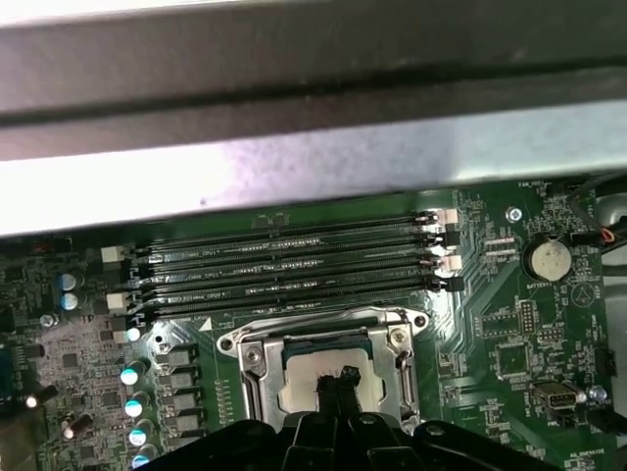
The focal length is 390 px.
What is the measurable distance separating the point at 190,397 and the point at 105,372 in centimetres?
4.4

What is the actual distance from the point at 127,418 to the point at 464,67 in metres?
0.210

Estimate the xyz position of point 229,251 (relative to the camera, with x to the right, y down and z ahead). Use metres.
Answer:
(-0.039, 0.005, 0.186)

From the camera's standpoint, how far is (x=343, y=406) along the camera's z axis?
0.127 meters

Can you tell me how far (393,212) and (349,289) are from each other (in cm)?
4.3

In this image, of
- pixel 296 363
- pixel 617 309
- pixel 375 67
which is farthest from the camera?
pixel 617 309

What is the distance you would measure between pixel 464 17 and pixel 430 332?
175 mm

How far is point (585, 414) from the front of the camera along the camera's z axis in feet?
0.647

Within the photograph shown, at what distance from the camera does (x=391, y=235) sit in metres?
0.187

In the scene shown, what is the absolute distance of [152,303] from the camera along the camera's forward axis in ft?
0.600

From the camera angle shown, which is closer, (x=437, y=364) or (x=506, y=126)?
(x=506, y=126)

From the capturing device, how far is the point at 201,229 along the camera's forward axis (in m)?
0.185

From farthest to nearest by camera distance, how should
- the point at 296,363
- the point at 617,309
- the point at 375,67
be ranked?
the point at 617,309 → the point at 296,363 → the point at 375,67

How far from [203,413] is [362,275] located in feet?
0.339

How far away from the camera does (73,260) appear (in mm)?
184

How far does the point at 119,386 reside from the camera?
187mm

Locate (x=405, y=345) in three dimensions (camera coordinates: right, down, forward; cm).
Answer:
(4.5, 5.1, 18.7)

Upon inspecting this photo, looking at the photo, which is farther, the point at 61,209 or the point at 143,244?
the point at 143,244

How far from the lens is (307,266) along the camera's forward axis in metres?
0.187

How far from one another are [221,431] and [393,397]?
109 millimetres

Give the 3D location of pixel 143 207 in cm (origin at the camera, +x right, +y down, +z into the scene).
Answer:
(-1.6, -0.3, 3.7)

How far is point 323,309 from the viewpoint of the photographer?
188 mm

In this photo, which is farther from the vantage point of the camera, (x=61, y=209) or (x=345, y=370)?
(x=345, y=370)
